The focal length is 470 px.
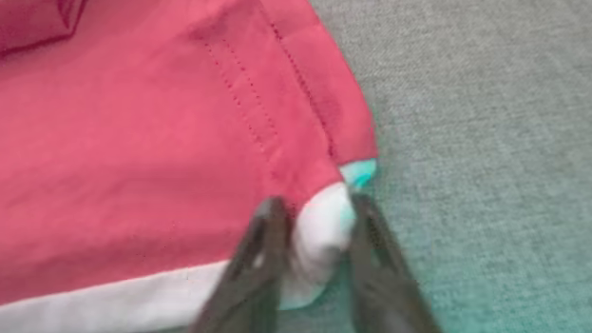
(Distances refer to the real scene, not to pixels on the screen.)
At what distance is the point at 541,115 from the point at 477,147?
0.018 m

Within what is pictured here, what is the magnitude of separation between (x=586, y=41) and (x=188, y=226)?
11.2cm

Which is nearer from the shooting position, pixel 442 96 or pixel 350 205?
pixel 350 205

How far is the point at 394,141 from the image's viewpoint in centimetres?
11.0

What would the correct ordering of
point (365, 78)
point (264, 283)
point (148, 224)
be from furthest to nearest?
point (365, 78)
point (148, 224)
point (264, 283)

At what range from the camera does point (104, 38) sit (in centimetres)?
13.7

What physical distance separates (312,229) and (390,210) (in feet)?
0.069

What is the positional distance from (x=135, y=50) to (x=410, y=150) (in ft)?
0.258

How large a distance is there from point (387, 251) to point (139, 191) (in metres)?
0.054

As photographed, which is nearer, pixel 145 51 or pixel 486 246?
pixel 486 246

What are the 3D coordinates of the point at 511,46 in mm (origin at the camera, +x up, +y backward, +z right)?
(32, -123, 57)

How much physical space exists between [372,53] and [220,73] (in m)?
0.041

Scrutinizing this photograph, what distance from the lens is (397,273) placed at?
0.246 ft

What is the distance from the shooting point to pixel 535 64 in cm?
11.9

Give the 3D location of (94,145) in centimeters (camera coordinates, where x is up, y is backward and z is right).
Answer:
(0.5, -10.9, -4.6)

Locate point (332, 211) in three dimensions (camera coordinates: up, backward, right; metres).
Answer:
(-0.009, -0.089, 0.007)

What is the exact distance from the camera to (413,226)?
98mm

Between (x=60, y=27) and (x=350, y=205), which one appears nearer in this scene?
(x=350, y=205)

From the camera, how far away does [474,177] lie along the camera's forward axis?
0.103 metres

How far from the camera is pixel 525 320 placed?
0.283 ft

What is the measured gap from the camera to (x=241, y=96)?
0.371ft

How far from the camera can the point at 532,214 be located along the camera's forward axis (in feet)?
0.317

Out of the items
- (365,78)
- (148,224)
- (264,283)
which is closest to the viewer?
(264,283)
